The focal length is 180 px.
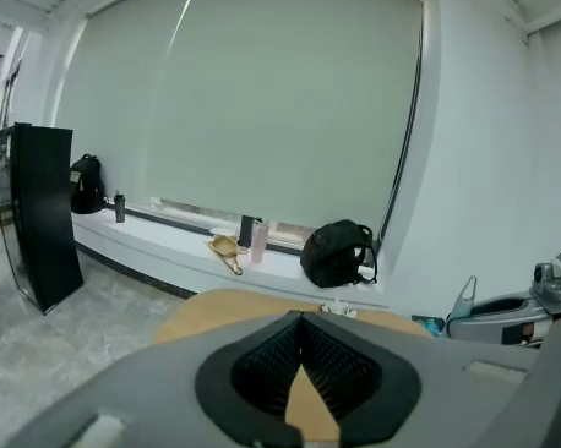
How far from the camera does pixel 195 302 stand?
0.614 metres

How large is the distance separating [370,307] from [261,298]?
2.377 feet

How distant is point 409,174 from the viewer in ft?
3.017

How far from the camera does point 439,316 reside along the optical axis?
3.116 feet

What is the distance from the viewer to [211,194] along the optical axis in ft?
3.861

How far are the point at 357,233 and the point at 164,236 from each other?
1245mm

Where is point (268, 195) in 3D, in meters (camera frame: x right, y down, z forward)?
(-0.073, -0.178, 1.135)

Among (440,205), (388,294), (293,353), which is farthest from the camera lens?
(388,294)

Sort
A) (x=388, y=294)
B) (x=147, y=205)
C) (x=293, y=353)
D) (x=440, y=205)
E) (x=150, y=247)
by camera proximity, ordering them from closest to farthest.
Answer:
(x=293, y=353)
(x=440, y=205)
(x=388, y=294)
(x=150, y=247)
(x=147, y=205)

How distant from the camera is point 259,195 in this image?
1.142 meters

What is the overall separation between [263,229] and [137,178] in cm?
108.4

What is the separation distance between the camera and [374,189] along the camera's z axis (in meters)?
1.049

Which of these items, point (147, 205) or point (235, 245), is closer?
point (235, 245)

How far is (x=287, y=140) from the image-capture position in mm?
1036

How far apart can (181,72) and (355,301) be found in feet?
6.150

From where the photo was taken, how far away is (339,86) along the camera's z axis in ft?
2.994

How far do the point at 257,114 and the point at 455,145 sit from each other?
44.84 inches

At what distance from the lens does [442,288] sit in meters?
0.901

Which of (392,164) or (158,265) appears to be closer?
(392,164)

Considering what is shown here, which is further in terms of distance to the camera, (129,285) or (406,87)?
(129,285)

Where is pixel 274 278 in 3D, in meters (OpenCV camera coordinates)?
(-0.033, 0.306, 1.018)

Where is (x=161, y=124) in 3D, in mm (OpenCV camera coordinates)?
(-843, -690, 1095)

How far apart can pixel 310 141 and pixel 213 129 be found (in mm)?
608
